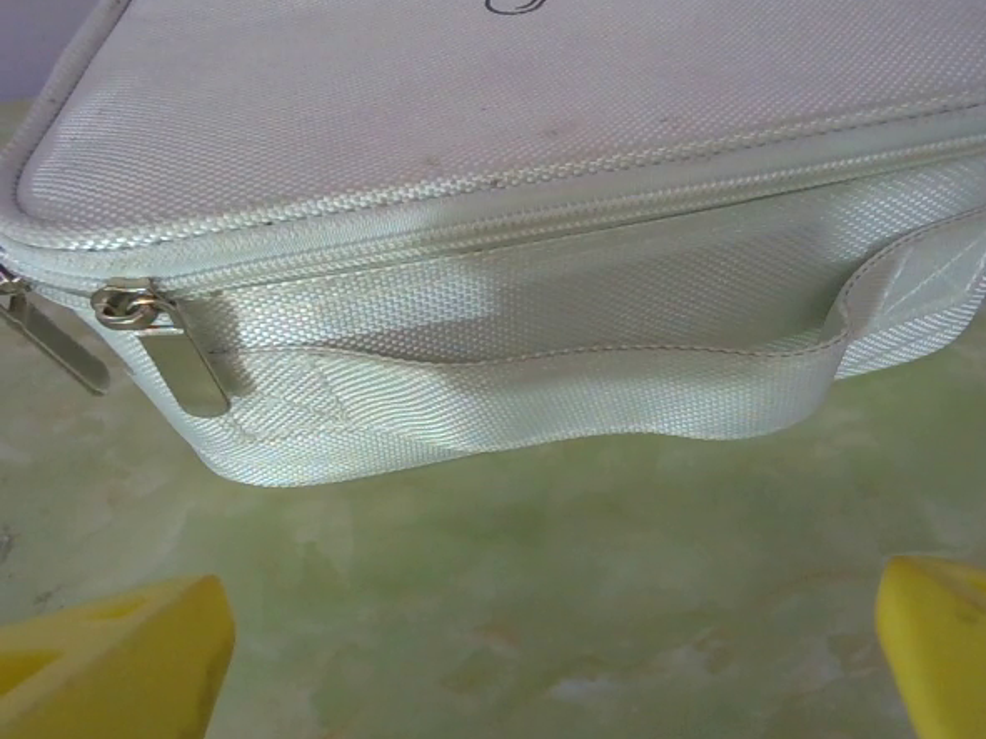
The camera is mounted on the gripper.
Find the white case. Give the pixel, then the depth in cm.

(551, 92), 13.5 cm

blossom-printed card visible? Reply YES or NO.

NO

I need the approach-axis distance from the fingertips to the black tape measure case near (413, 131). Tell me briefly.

The camera can't see the black tape measure case from here.

